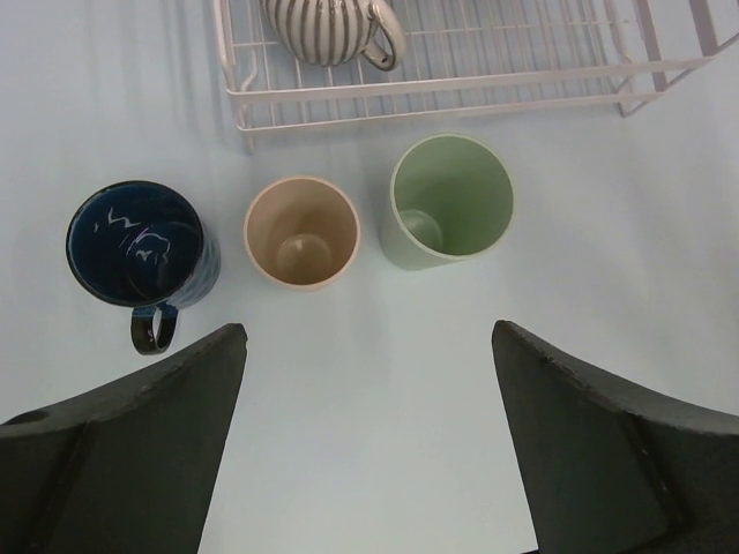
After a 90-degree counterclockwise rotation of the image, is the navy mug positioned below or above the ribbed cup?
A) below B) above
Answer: A
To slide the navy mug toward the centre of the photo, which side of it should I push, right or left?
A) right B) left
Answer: B
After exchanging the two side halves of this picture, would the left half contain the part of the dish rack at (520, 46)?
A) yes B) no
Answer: A
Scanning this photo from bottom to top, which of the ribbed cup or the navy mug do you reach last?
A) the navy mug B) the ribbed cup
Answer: B
